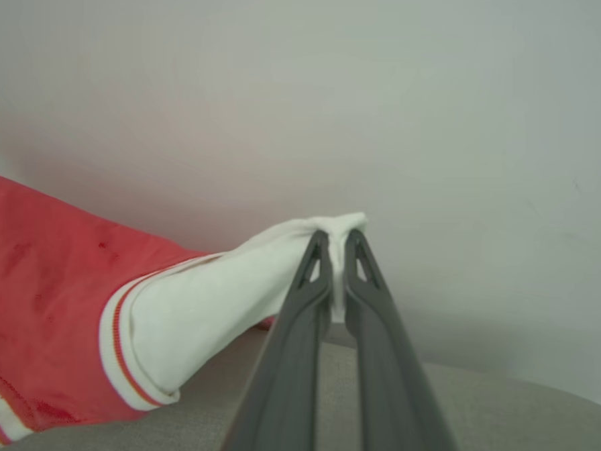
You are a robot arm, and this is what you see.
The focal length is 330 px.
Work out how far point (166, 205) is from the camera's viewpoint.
14.0 in.
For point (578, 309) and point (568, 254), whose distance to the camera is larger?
Point (578, 309).
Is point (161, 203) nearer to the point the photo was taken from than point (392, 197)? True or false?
False.
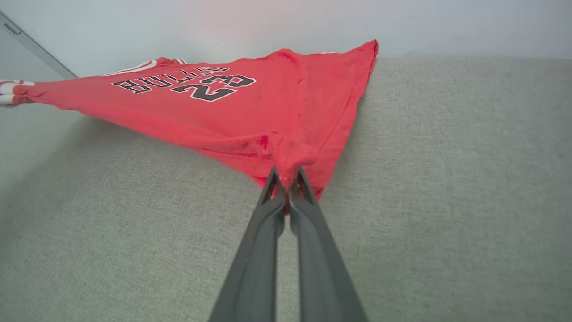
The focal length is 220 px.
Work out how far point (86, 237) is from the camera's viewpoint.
8.5 in.
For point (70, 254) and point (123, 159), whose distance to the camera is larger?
Point (123, 159).
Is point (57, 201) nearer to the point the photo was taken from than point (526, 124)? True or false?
False.
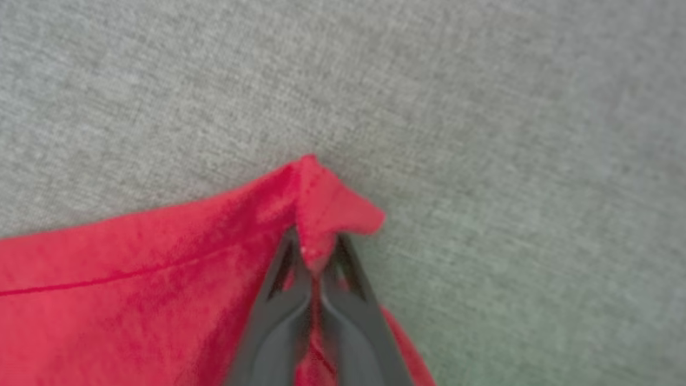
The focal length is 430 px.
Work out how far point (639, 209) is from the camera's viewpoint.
4.0 in.
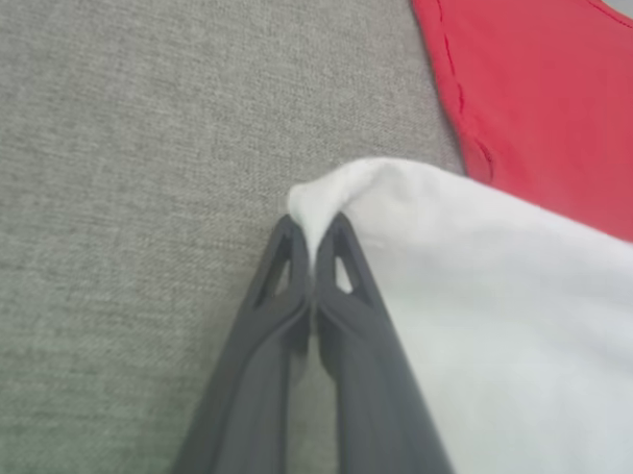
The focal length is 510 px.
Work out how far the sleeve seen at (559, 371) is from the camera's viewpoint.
5.2 in.
